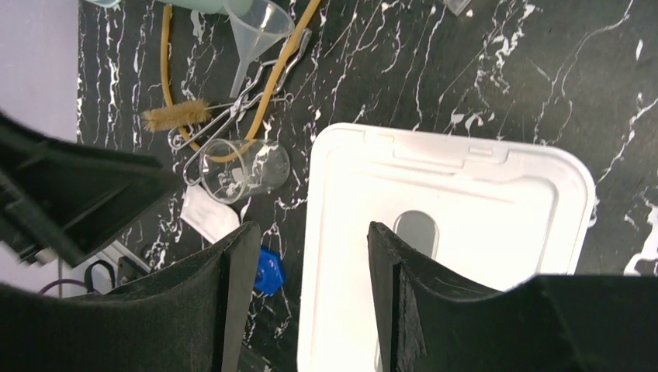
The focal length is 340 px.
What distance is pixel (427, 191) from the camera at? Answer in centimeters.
26.2 centimeters
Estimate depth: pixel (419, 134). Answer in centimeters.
26.2 centimeters
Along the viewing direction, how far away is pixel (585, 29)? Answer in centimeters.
20.9 centimeters
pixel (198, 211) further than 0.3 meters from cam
yes
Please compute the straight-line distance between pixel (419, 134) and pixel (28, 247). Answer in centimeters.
26.5 centimeters
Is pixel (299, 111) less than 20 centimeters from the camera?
no
